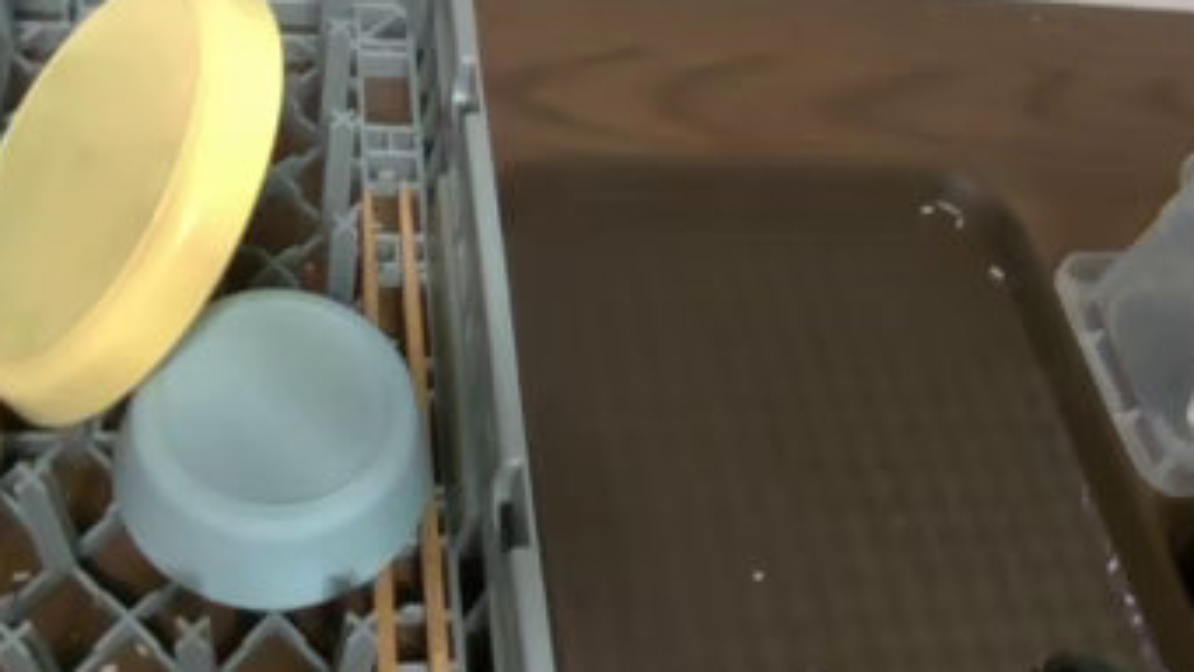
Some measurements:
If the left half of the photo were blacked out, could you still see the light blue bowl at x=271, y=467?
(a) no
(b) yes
(a)
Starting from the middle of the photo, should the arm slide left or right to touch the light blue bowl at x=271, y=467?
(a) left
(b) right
(a)
